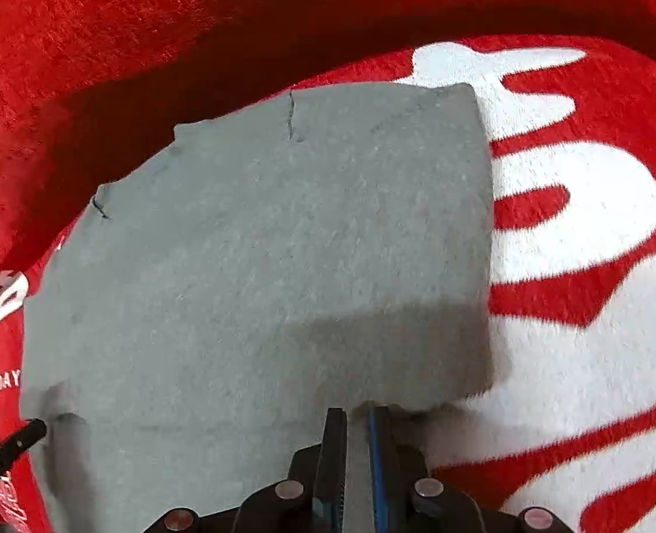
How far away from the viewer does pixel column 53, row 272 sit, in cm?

34.0 cm

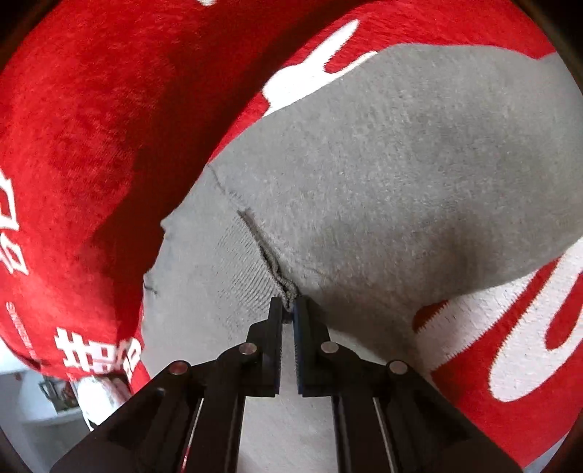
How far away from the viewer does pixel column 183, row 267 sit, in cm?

22.9 cm

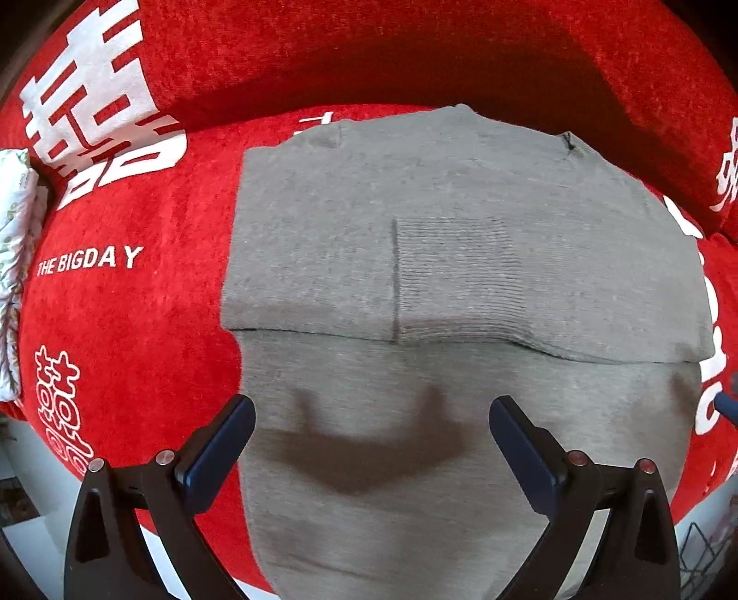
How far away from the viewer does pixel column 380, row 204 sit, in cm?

18.5 cm

